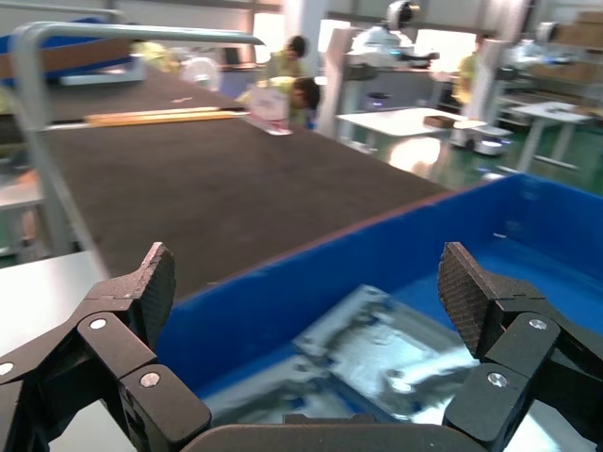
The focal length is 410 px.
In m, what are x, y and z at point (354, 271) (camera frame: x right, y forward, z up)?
(0.052, 0.408, -0.045)

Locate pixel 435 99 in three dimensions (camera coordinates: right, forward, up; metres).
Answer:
(1.732, 5.438, 1.642)

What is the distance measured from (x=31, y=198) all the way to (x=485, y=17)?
5.822 metres

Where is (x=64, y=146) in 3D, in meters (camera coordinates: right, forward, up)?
(-0.546, 0.914, 0.184)

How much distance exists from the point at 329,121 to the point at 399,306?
12.064 feet

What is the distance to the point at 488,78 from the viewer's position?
3.848 meters

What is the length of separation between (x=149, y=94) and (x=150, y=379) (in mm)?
1584

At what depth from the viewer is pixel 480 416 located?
2.86 inches

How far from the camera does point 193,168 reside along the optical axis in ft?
2.822

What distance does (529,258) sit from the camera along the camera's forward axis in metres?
0.505

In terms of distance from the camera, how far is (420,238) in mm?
452

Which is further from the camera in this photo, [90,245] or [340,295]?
[90,245]

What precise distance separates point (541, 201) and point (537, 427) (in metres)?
0.279

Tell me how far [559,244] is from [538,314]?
0.457 metres

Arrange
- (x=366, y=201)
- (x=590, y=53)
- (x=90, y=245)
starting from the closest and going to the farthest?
(x=90, y=245) < (x=366, y=201) < (x=590, y=53)

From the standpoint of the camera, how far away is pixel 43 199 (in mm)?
1105

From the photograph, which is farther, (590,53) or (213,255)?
(590,53)

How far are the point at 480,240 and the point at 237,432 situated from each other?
1.672 ft

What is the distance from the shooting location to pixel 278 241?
0.621 m

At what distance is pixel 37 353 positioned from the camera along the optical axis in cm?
8.8

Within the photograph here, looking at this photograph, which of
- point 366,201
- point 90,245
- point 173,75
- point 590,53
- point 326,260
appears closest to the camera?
point 326,260

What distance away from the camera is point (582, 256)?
0.476 meters

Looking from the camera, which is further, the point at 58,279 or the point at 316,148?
the point at 316,148
